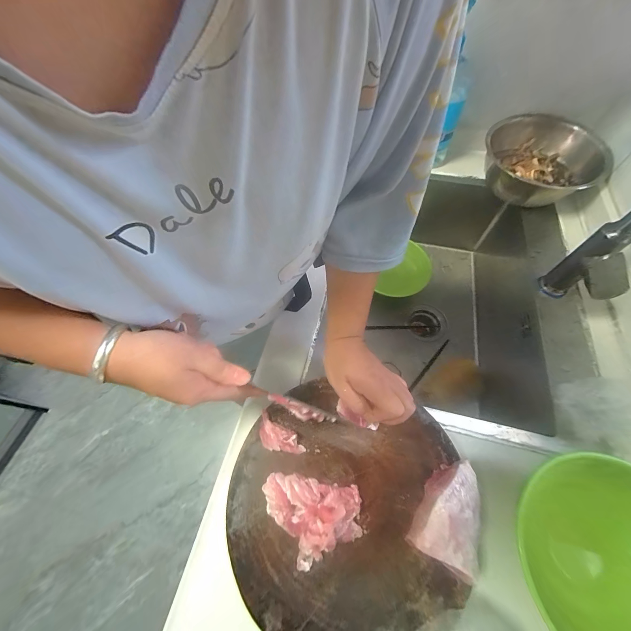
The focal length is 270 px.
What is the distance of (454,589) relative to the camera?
0.924ft

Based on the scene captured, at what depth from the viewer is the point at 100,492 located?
1046 millimetres

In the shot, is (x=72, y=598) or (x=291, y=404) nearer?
(x=291, y=404)

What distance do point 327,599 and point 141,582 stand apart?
1.101 meters

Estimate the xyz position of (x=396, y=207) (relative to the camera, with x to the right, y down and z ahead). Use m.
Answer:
(0.089, -0.119, 0.300)

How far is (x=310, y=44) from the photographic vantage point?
144 mm

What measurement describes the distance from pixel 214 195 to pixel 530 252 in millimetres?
617

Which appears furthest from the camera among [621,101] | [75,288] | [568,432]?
[621,101]

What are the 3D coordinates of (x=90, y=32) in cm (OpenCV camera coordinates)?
(-9.7, -12.2, 11.8)

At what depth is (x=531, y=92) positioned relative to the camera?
0.665 metres

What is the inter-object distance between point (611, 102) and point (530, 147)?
13.7cm

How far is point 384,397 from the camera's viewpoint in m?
0.327

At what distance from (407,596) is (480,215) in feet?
2.667

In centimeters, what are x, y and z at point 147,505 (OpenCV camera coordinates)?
(-63.8, 72.2, 104.2)

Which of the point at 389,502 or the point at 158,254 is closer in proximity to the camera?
the point at 158,254

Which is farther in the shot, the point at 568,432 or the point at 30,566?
the point at 30,566

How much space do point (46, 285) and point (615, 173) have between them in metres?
0.888

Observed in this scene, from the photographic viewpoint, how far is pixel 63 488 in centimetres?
103.7

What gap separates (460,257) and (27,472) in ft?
5.992

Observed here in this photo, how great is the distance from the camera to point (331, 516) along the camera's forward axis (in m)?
0.296

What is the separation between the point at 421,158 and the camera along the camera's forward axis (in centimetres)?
26.1

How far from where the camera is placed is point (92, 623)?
0.892 m

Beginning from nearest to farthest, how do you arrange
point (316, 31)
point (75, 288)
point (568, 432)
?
point (316, 31), point (75, 288), point (568, 432)
